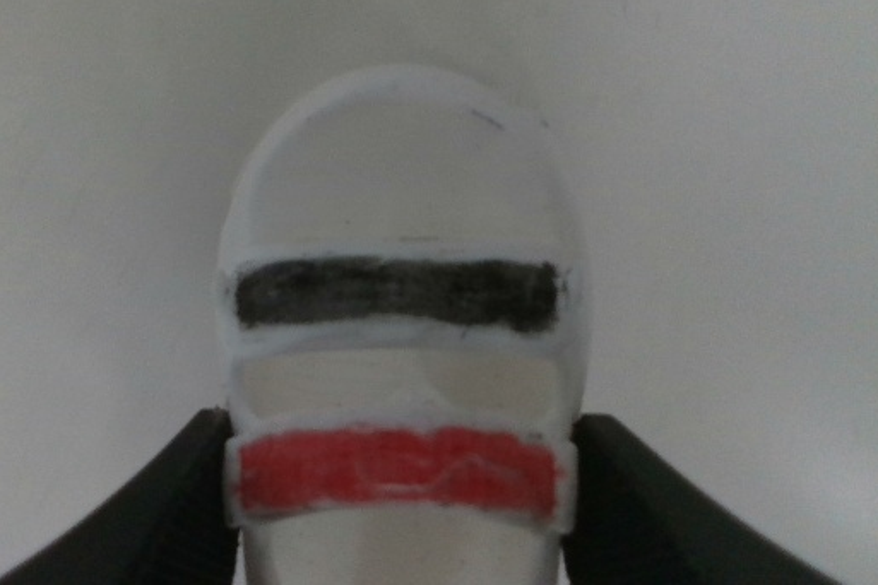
How far off is the shoe at (396,312) from the hand's fingertips?
=> The gap is 0.036 meters.
